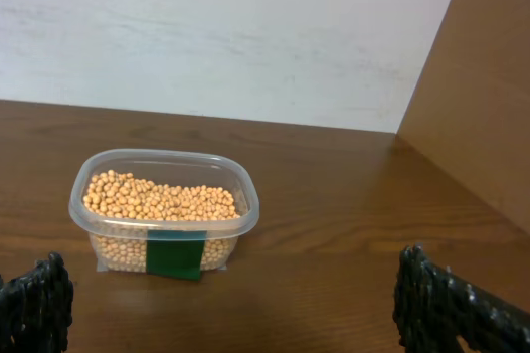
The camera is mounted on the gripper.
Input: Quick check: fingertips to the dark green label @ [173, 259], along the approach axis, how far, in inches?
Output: 5.9 inches
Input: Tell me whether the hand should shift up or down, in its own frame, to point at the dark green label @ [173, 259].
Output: down
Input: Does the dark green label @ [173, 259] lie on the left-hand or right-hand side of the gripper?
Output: left
